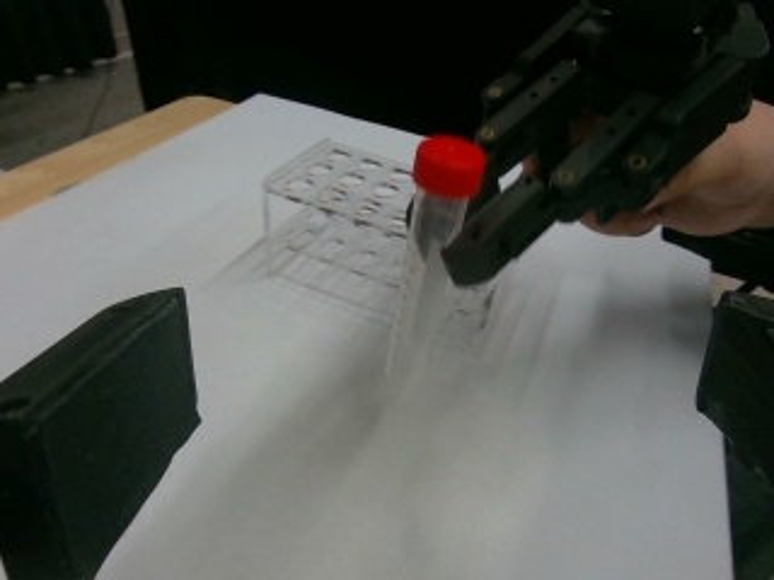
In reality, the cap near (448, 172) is 21mm wide.
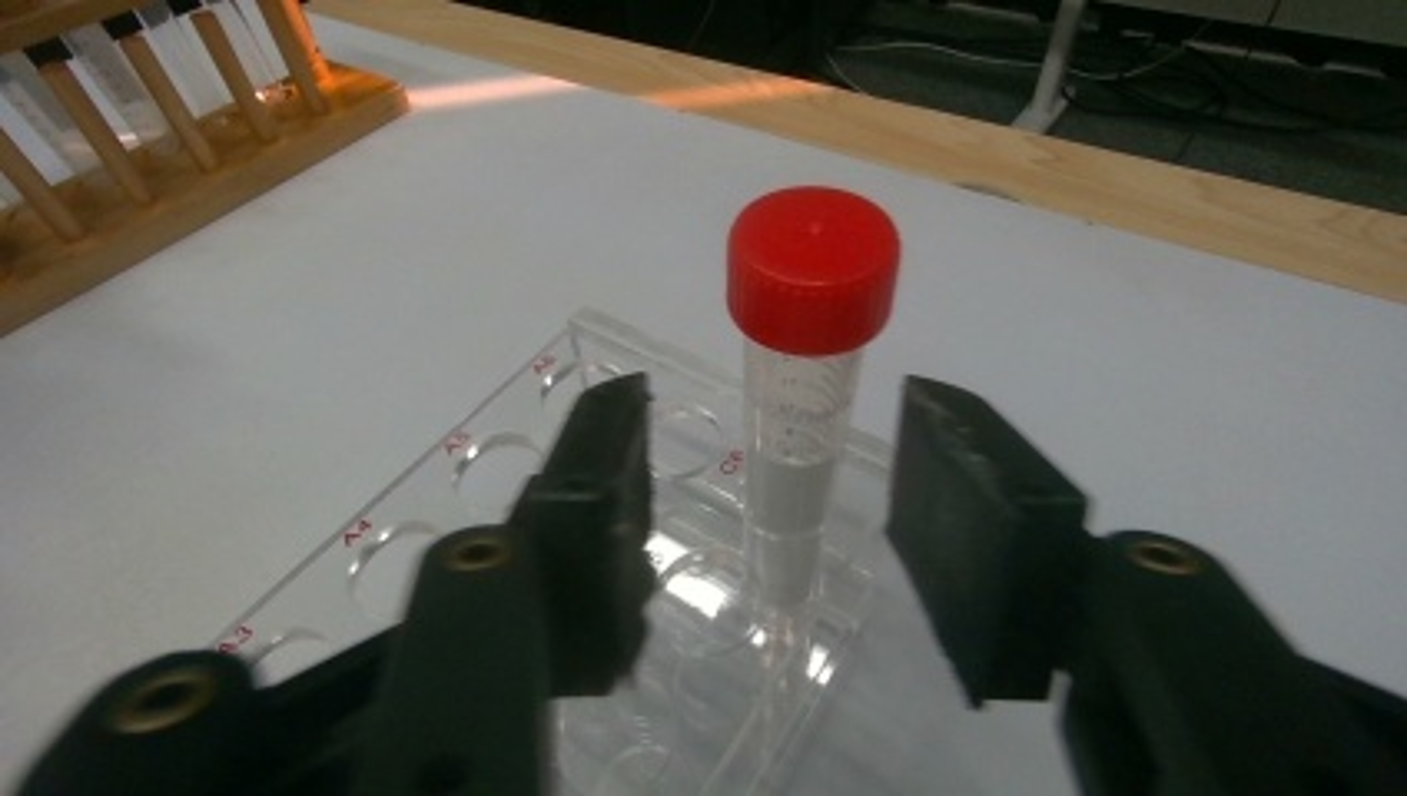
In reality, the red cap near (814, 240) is 19mm wide.
